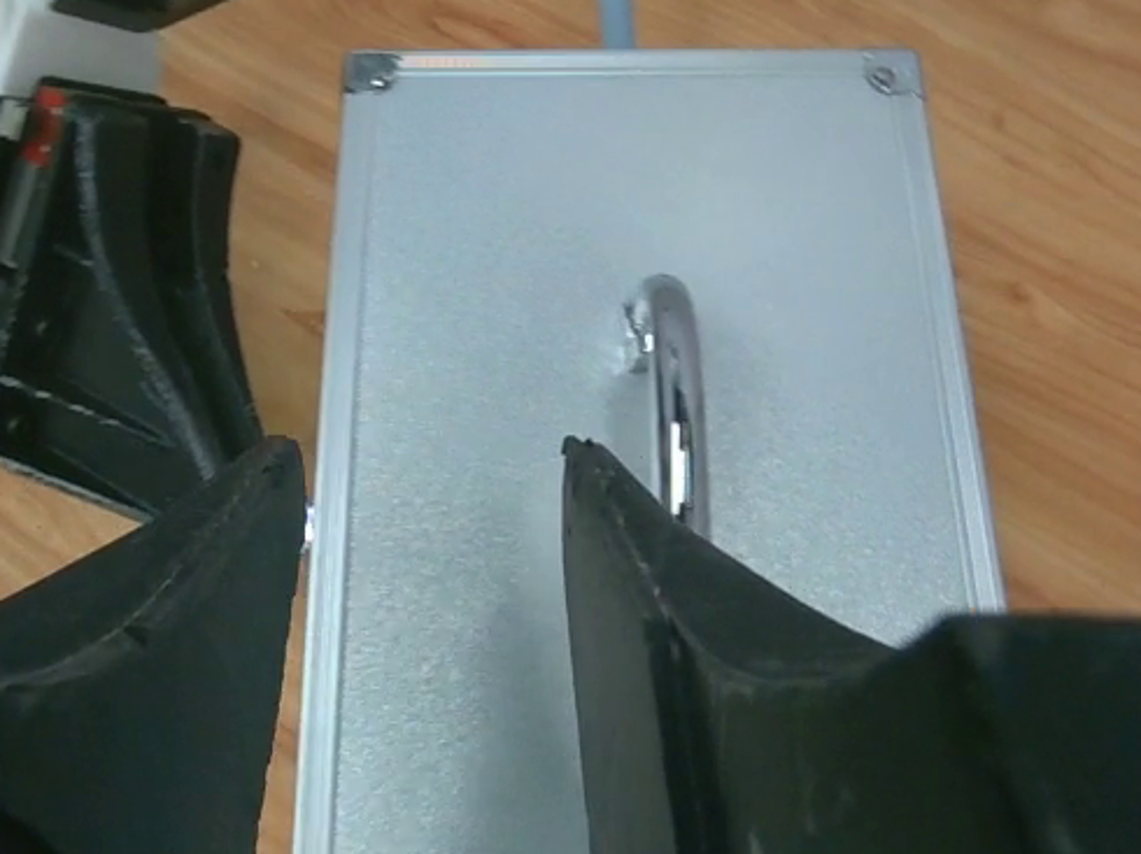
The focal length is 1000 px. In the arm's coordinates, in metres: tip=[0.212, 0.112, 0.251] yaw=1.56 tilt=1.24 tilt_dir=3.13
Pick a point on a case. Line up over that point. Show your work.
Case: pixel (585, 194)
Going straight down, the gripper lands at: (443, 549)
Error right in the image ≈ 0.036 m
Error up in the image ≈ 0.088 m
Image right, in the arm's axes = (cos(yaw), sin(yaw)) = (cos(1.56), sin(1.56)) = (0.011, 1.000)
Image up, in the arm's axes = (-sin(yaw), cos(yaw)) = (-1.000, 0.011)
Move = error right * image right + error up * image up = 0.036 * (0.011, 1.000) + 0.088 * (-1.000, 0.011) = (-0.088, 0.037) m
Goal = tip + move = (0.212, 0.112) + (-0.088, 0.037) = (0.124, 0.149) m
Length of the move = sqrt((-0.088)^2 + 0.037^2) = 0.095 m
Lined up to begin with (within 0.02 m)? 0.095 >= 0.02, so no
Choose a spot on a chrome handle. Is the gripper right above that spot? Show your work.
Chrome handle: pixel (660, 322)
Going straight down, the gripper lands at: (443, 549)
Error right in the image ≈ 0.046 m
Error up in the image ≈ 0.039 m
Image right, in the arm's axes = (cos(yaw), sin(yaw)) = (cos(1.56), sin(1.56)) = (0.011, 1.000)
Image up, in the arm's axes = (-sin(yaw), cos(yaw)) = (-1.000, 0.011)
Move = error right * image right + error up * image up = 0.046 * (0.011, 1.000) + 0.039 * (-1.000, 0.011) = (-0.038, 0.046) m
Goal = tip + move = (0.212, 0.112) + (-0.038, 0.046) = (0.174, 0.158) m
Length of the move = sqrt((-0.038)^2 + 0.046^2) = 0.060 m
Lined up (within 0.02 m)? 0.060 >= 0.02, so no
